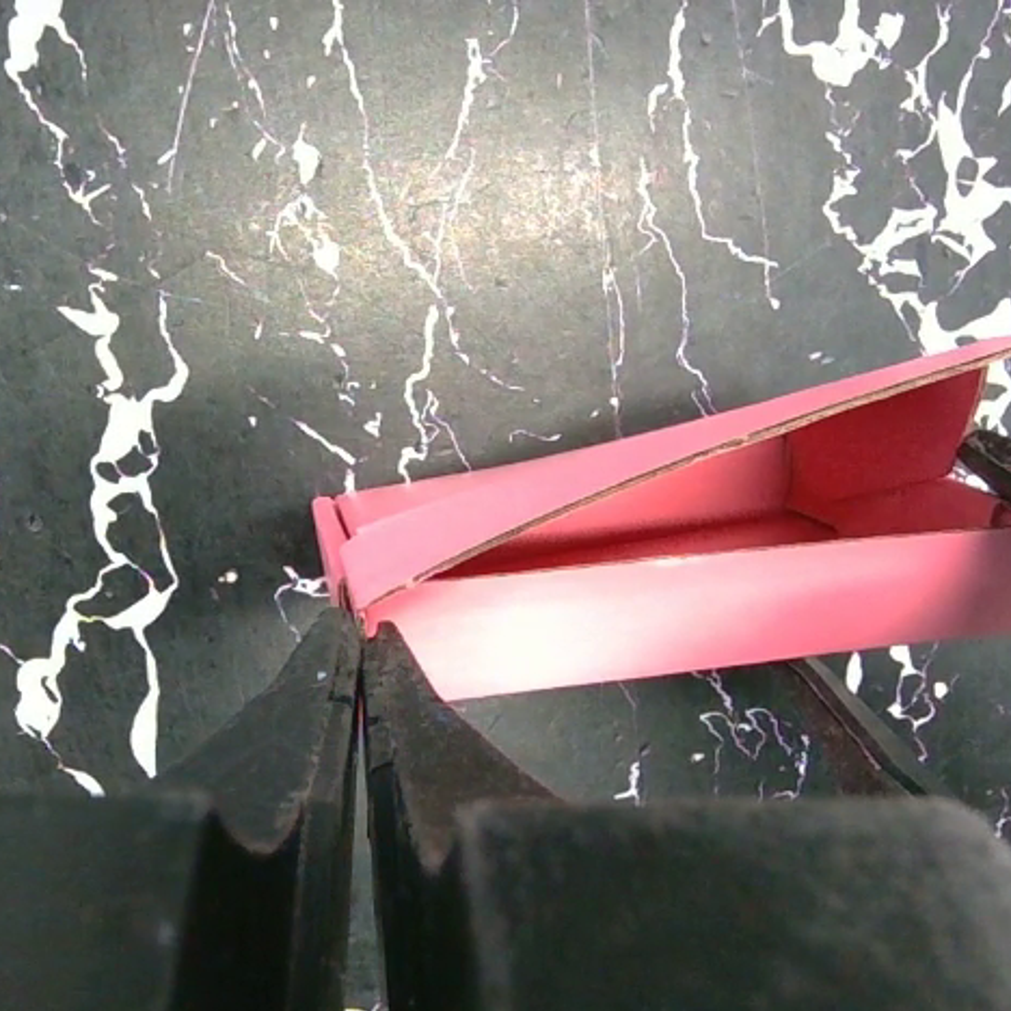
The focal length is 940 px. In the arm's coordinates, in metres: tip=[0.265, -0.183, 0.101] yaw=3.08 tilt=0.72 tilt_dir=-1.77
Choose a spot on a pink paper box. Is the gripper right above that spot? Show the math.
Pink paper box: pixel (858, 551)
Where the gripper would land: (322, 540)
Error right in the picture ≈ 0.086 m
Error up in the picture ≈ 0.011 m
Picture right, in the arm's axes = (cos(yaw), sin(yaw)) = (cos(3.08), sin(3.08)) = (-0.998, 0.062)
Picture up, in the arm's axes = (-sin(yaw), cos(yaw)) = (-0.062, -0.998)
Move = error right × picture right + error up × picture up = 0.086 × (-0.998, 0.062) + 0.011 × (-0.062, -0.998) = (-0.087, -0.006) m
New position = tip + move = (0.265, -0.183) + (-0.087, -0.006) = (0.178, -0.189) m
Distance to move = √((-0.087)² + (-0.006)²) = 0.087 m
Lined up (within 0.02 m)? 0.087 ≥ 0.02, so no
